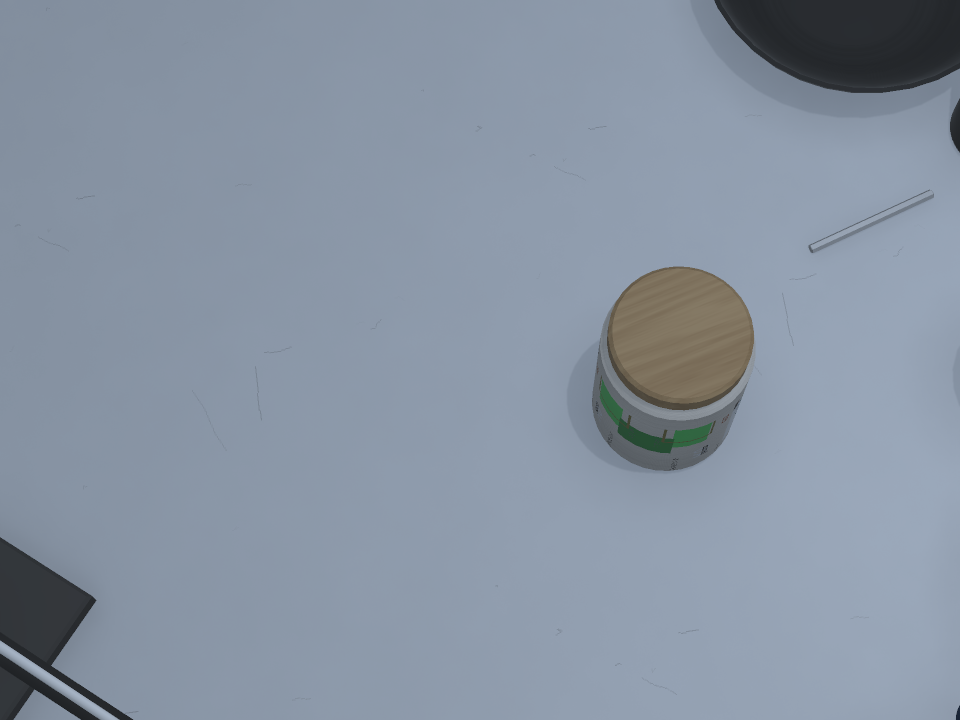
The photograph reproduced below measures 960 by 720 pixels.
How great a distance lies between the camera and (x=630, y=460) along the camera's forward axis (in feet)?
3.389

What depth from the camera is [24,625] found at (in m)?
1.002

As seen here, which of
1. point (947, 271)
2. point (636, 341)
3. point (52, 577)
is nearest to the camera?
point (636, 341)

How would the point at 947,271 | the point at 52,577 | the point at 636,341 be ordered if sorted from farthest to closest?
the point at 947,271 > the point at 52,577 > the point at 636,341

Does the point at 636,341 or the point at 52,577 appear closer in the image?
the point at 636,341

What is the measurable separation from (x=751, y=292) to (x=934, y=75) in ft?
0.523

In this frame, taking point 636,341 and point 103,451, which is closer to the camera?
point 636,341

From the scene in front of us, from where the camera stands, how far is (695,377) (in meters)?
0.933

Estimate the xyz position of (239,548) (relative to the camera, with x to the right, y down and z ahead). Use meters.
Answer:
(-0.131, 0.102, 1.029)

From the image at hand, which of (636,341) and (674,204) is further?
(674,204)

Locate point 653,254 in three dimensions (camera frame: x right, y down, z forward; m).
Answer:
(0.099, -0.060, 1.083)

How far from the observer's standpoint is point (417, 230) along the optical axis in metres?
1.089

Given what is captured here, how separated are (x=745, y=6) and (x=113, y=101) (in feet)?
1.236

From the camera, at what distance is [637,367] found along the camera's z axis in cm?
93.5

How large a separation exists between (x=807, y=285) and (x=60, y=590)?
446 millimetres

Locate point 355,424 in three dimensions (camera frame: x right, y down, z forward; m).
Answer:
(-0.069, 0.036, 1.051)

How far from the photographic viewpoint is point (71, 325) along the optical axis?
3.519 feet

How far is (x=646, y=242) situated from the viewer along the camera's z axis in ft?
3.560

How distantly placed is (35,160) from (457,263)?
25.5 cm

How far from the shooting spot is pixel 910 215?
1089mm

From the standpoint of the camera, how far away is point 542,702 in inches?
39.37

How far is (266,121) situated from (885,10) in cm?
37.3

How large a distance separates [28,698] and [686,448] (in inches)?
14.66
